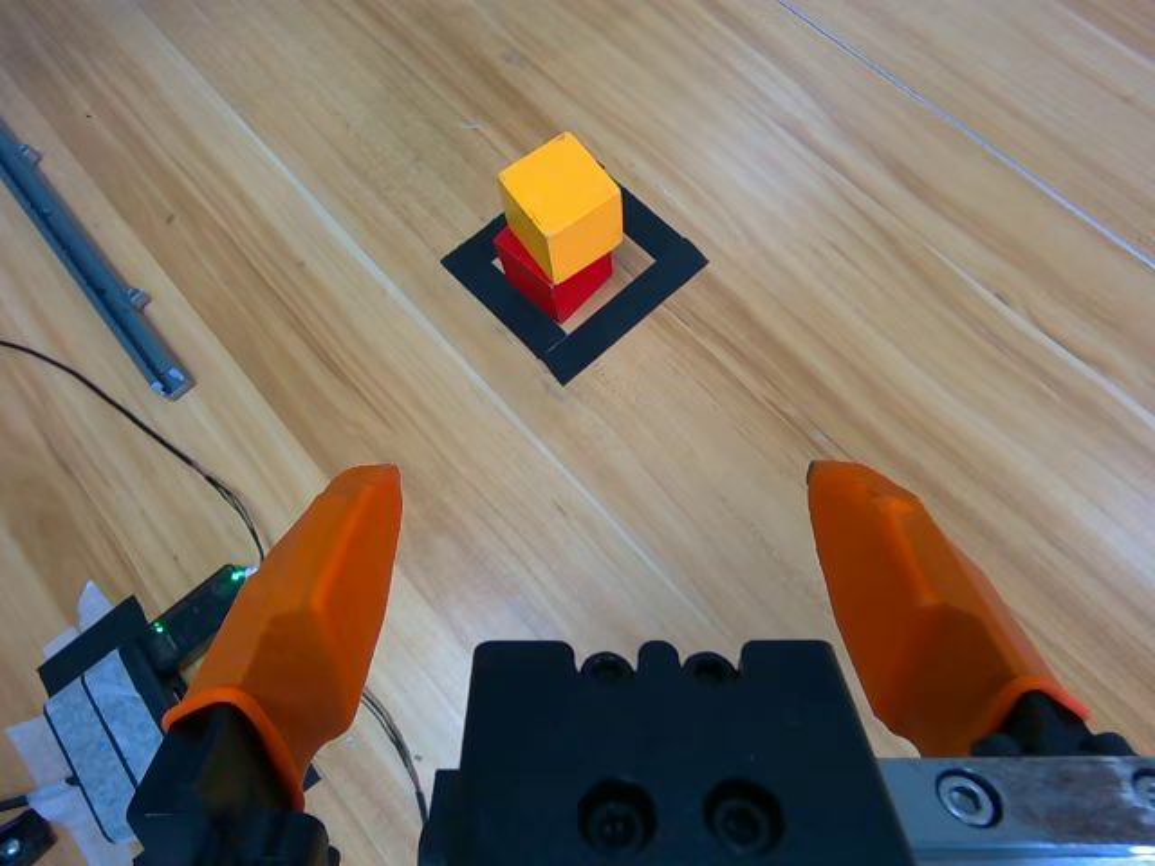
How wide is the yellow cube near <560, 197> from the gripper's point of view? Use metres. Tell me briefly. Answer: That'd be about 0.049 m.
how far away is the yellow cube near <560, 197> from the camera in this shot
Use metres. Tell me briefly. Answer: Roughly 0.298 m from the viewpoint.
